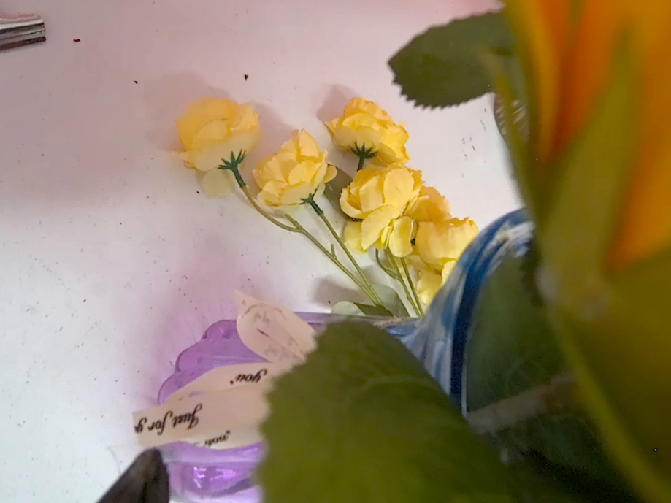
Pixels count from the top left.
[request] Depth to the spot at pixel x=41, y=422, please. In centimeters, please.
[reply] ~24.3 cm
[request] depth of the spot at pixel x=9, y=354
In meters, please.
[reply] ~0.241 m
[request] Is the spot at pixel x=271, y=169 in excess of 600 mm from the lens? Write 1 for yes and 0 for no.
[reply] 0
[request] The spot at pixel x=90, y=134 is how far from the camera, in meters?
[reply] ~0.283 m
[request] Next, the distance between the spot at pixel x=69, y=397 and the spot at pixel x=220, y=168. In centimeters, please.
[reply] ~14.4 cm
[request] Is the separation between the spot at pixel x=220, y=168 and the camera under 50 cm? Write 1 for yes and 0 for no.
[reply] 1
